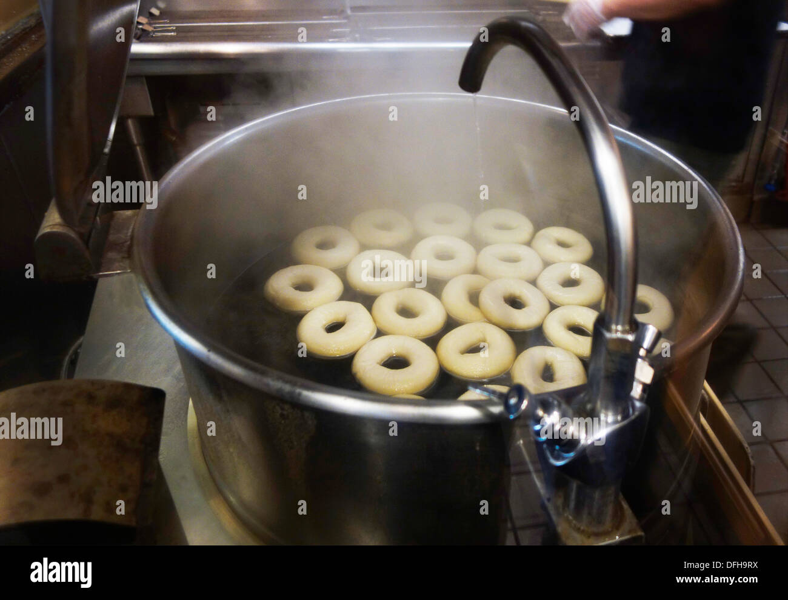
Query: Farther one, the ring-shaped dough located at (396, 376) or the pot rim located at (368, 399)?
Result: The ring-shaped dough
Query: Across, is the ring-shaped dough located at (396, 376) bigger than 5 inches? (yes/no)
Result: No
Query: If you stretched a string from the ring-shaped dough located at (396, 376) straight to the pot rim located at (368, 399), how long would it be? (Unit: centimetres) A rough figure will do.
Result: 32 centimetres
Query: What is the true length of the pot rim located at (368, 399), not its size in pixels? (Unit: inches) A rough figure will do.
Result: 19 inches
